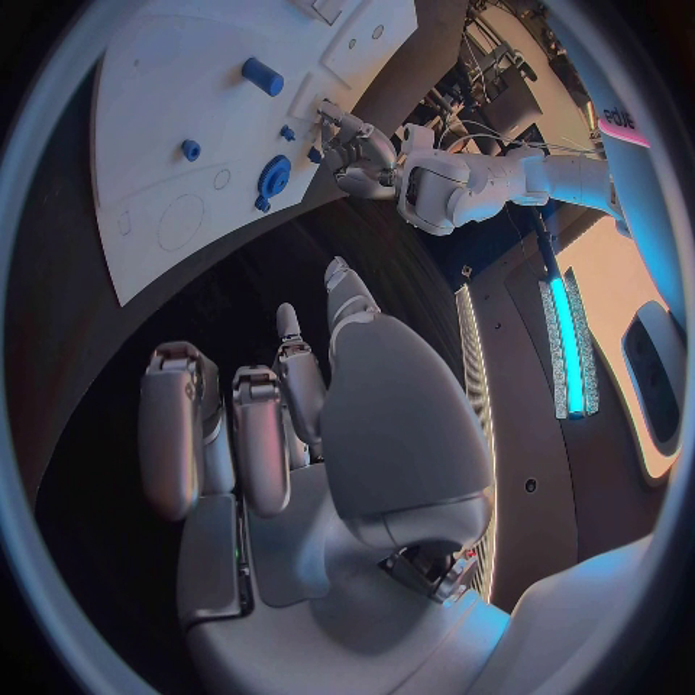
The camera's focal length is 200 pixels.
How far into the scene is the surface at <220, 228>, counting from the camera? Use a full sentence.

From the viewpoint of this photo, the surface at <220, 228> is 0.23 metres away.

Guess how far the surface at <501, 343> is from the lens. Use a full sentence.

From where the picture was taken, the surface at <501, 343> is about 1.59 metres away.

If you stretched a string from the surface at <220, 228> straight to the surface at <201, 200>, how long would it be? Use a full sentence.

Measured in 3D, the distance from the surface at <220, 228> to the surface at <201, 200> is 0.07 metres.

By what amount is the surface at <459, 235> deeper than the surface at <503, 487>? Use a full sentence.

Taking the surface at <503, 487> as the reference, the surface at <459, 235> is farther away by 1.49 metres.

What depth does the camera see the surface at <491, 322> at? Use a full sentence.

Measured from the camera, the surface at <491, 322> is 1.86 metres away.

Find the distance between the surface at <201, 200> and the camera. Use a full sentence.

From the viewpoint of this photo, the surface at <201, 200> is 0.17 metres away.

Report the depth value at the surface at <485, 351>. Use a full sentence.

The surface at <485, 351> has a depth from the camera of 1.71 metres.

